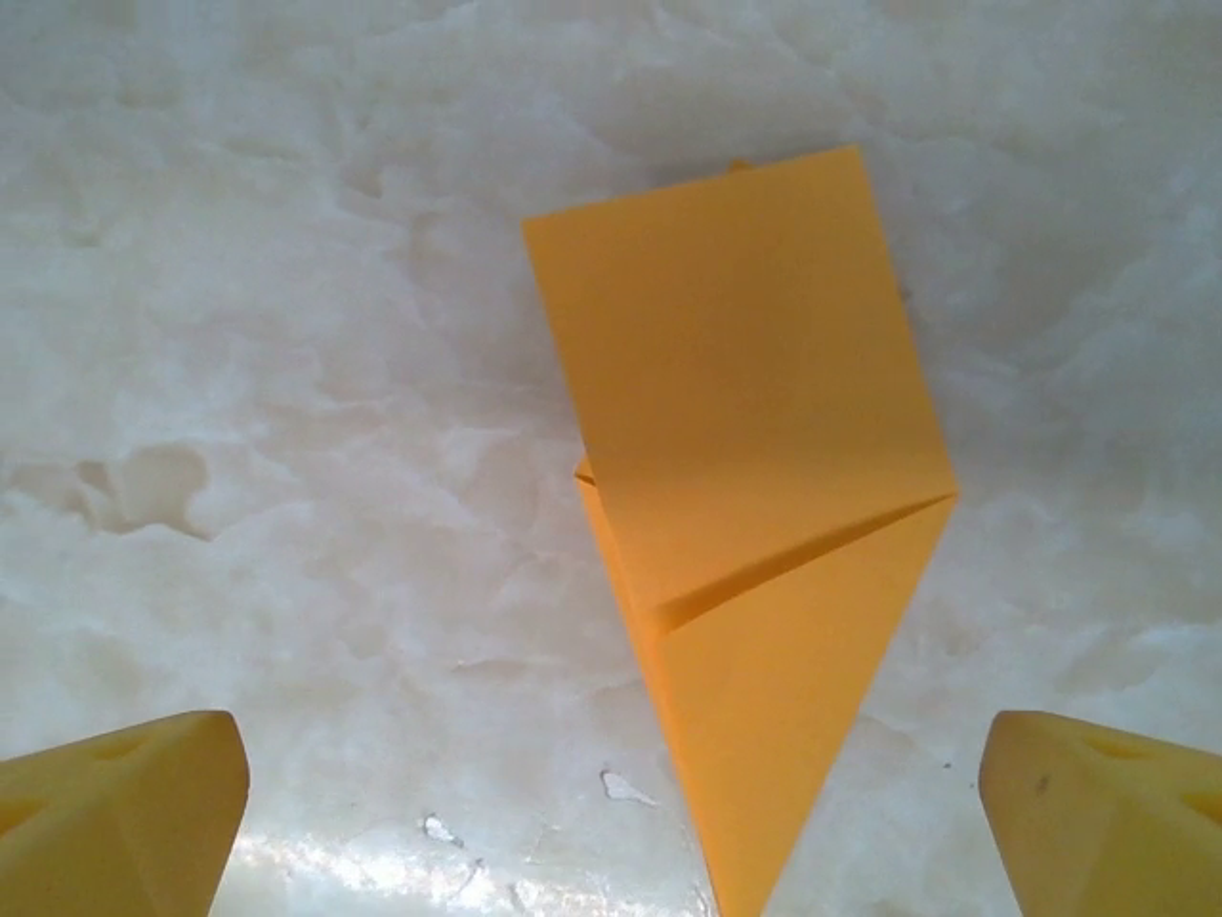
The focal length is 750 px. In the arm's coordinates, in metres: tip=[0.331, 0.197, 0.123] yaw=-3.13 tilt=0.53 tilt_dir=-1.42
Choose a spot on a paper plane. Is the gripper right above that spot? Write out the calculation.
Paper plane: pixel (764, 480)
Where the gripper would land: (642, 640)
Gap right in the picture ≈ 0.031 m
Gap up in the picture ≈ 0.040 m
Picture right, in the arm's axes = (cos(yaw), sin(yaw)) = (cos(-3.13), sin(-3.13)) = (-1.000, -0.012)
Picture up, in the arm's axes = (-sin(yaw), cos(yaw)) = (0.012, -1.000)
Move = gap right · picture right + gap up · picture up = 0.031 · (-1.000, -0.012) + 0.040 · (0.012, -1.000) = (-0.031, -0.040) m
Goal = tip + move = (0.331, 0.197) + (-0.031, -0.040) = (0.300, 0.157) m
Distance to move = √((-0.031)² + (-0.040)²) = 0.051 m
Lined up (within 0.02 m)? 0.051 ≥ 0.02, so no
